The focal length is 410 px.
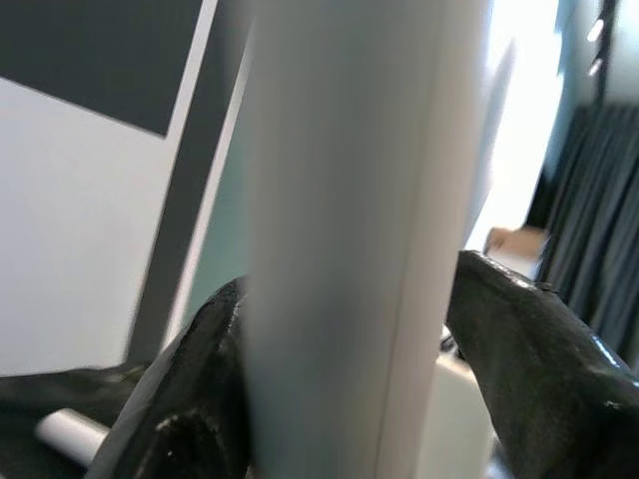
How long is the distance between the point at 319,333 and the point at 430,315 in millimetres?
21

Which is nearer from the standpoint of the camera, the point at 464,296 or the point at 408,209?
the point at 408,209

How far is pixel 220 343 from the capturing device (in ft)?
0.211

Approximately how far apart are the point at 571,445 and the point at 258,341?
4.7cm

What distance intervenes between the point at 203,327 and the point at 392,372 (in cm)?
3.2

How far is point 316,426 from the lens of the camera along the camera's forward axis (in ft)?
0.200

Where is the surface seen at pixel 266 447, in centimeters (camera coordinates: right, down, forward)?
(-0.9, 3.4, 6.5)

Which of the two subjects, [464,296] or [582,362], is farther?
[464,296]

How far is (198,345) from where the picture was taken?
6.4 centimetres

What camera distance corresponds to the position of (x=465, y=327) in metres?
0.083

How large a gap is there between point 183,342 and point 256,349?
0.040ft

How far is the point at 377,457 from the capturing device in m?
0.065

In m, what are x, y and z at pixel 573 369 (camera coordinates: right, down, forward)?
(0.035, 0.018, 0.057)

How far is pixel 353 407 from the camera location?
6.0 centimetres

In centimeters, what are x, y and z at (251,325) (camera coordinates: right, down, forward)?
(-1.2, 1.4, 6.5)

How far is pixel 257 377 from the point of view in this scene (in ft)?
0.212

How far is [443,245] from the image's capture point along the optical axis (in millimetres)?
64

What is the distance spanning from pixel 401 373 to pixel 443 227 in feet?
0.079

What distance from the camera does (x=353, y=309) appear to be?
0.056 m
